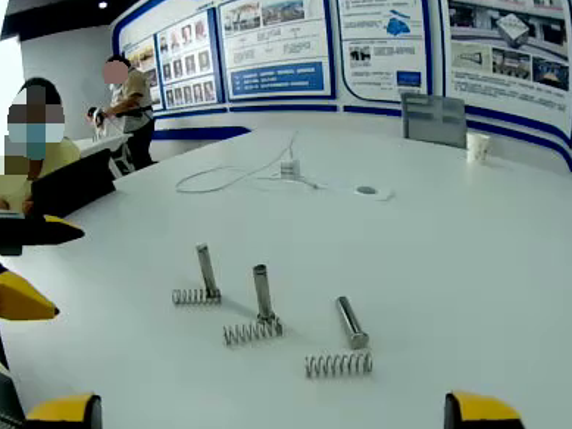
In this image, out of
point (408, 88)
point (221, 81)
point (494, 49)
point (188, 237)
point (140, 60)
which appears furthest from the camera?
point (140, 60)

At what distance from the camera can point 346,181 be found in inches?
24.49

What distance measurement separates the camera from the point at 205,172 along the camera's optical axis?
75.7 centimetres

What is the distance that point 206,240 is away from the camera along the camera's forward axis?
0.43m

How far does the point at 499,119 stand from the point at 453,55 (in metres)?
0.52

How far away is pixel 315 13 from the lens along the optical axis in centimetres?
209.8

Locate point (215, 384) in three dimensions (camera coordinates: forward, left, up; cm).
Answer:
(20.8, 5.4, -13.0)

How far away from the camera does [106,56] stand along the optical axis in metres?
3.81

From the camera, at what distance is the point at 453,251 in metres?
0.36

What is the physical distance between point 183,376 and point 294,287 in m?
0.15

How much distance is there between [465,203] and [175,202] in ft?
1.82

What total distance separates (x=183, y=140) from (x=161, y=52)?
4.020ft

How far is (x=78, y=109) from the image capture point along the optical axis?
12.063 ft

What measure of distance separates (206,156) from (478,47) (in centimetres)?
187.3

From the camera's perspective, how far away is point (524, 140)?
1.58 meters

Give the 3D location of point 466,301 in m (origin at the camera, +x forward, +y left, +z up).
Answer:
(0.272, -0.189, -0.085)

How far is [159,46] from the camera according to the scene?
3253mm

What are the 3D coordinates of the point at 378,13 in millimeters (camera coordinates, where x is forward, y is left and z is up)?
(1825, -669, 1473)

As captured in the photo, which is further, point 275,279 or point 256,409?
point 275,279

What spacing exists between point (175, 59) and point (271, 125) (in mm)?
1581

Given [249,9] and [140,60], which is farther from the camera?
[140,60]

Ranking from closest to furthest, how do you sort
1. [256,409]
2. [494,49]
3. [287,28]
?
1. [256,409]
2. [494,49]
3. [287,28]

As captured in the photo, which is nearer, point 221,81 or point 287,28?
point 287,28
